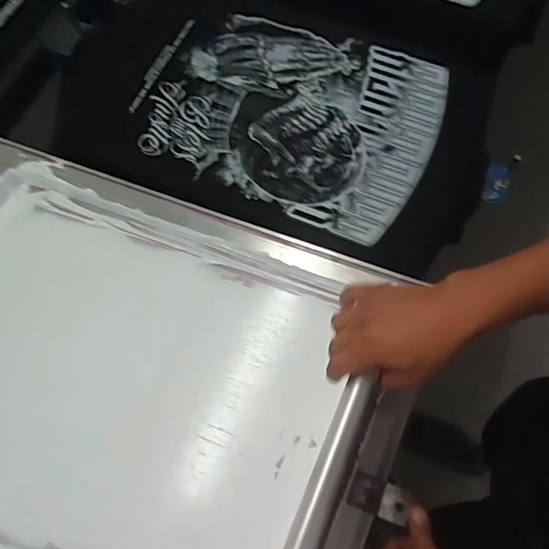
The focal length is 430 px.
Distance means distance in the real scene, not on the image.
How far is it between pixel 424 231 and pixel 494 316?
894 mm

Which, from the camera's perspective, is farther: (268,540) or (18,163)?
(18,163)

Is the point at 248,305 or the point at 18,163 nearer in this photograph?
the point at 248,305

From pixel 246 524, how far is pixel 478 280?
376 millimetres

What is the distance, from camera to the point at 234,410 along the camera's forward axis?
0.534 m

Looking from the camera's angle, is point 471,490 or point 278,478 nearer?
point 278,478

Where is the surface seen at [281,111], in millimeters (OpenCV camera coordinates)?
(20, -250, 742)

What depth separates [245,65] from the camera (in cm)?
79.1

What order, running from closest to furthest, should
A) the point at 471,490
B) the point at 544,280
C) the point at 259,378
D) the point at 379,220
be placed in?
the point at 544,280, the point at 259,378, the point at 379,220, the point at 471,490

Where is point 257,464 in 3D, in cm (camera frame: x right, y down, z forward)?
(-1.9, 23.0, 50.2)

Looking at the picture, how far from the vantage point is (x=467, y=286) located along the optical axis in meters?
0.338

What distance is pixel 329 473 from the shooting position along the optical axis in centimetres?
39.3

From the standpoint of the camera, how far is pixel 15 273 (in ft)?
2.228

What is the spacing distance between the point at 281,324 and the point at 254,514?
235 millimetres

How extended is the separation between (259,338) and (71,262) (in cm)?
30.6

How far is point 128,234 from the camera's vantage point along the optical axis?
2.198 feet

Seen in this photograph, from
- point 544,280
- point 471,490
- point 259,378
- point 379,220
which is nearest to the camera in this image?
point 544,280

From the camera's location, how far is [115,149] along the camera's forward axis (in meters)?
0.726

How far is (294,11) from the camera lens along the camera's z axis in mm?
900

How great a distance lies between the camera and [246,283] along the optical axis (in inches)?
23.94

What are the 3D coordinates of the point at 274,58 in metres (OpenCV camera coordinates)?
(0.011, -0.347, 0.791)

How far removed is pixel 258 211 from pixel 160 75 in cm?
29.9

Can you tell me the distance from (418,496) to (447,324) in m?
1.027
